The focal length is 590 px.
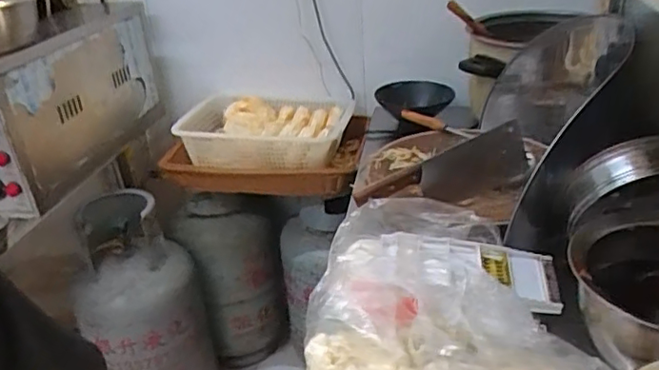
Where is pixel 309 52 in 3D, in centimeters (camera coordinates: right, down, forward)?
(-4.7, -31.1, 138.8)

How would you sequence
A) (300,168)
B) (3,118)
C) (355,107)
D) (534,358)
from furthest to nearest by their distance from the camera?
(355,107), (300,168), (3,118), (534,358)

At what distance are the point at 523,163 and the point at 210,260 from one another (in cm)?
92.3

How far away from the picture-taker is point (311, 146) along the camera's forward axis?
129.8 centimetres

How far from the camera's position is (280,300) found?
1.639 m

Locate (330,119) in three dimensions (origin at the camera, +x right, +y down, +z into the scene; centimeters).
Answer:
(0.3, -16.1, 144.7)

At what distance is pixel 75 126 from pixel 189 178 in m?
0.271

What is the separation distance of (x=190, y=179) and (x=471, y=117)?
65.7 centimetres

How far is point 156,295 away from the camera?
54.58 inches

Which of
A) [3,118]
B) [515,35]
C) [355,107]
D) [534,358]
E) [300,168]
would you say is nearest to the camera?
[534,358]

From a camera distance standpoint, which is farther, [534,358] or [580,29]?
[580,29]

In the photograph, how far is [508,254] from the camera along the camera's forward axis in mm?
869

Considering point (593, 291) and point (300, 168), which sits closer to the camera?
point (593, 291)

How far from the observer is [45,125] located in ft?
3.721

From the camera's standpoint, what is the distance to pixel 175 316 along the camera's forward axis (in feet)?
4.620

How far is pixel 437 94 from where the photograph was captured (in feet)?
4.483

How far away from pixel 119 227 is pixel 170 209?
238 millimetres

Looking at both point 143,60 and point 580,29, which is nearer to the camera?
point 580,29

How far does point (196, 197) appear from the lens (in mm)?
1565

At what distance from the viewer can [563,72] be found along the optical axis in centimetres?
123.6

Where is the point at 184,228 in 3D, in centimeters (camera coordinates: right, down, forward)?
(-39.5, 11.9, 160.4)

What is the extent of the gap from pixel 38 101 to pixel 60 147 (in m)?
0.116

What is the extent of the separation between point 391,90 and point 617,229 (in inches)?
31.49
